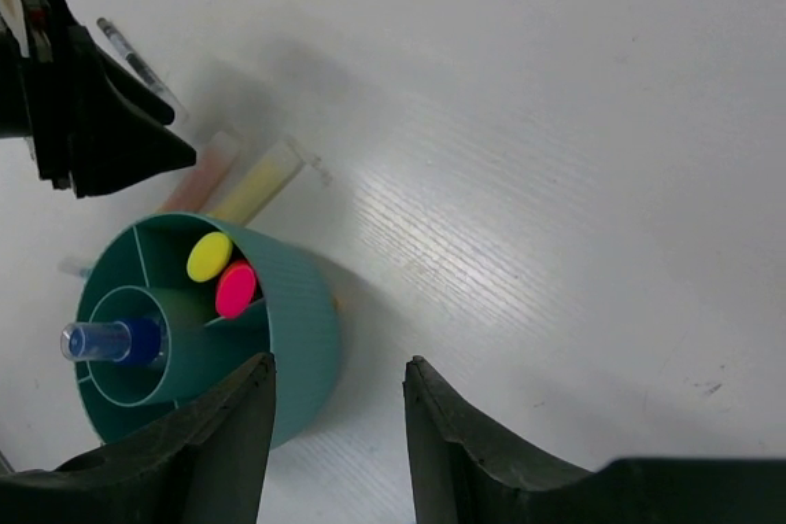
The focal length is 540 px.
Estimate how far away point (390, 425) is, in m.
0.335
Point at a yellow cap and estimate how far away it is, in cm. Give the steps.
Pixel: (211, 254)
Edge pixels: (189, 277), (229, 237)
Span in the image = sqrt((229 - 189)^2 + (277 - 237)^2) = 57 px
Actual span: about 2.7 cm
Distance from the camera = focal length * actual span / span in the image = 540 * 2.7 / 57 = 25.6 cm
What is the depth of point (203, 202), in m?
0.409
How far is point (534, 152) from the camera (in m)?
0.306
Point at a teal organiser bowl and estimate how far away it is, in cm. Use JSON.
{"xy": [290, 323], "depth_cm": 27.9}
